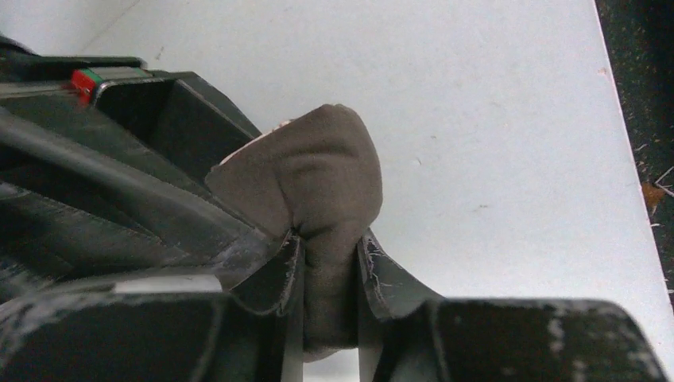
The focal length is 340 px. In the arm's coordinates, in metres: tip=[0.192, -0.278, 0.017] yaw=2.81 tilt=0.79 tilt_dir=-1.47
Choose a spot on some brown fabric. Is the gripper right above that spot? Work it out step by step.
Brown fabric: pixel (298, 181)
Going straight down, the gripper lands at: (344, 229)
Error right in the image ≈ -0.004 m
Error up in the image ≈ 0.027 m
Image right, in the arm's axes = (cos(yaw), sin(yaw)) = (cos(2.81), sin(2.81)) = (-0.946, 0.326)
Image up, in the arm's axes = (-sin(yaw), cos(yaw)) = (-0.326, -0.946)
Move = error right * image right + error up * image up = -0.004 * (-0.946, 0.326) + 0.027 * (-0.326, -0.946) = (-0.005, -0.027) m
Target = tip + move = (0.192, -0.278) + (-0.005, -0.027) = (0.187, -0.305) m
Length of the move = sqrt((-0.005)^2 + (-0.027)^2) = 0.027 m
Lined up (within 0.02 m)? 0.027 >= 0.02, so no
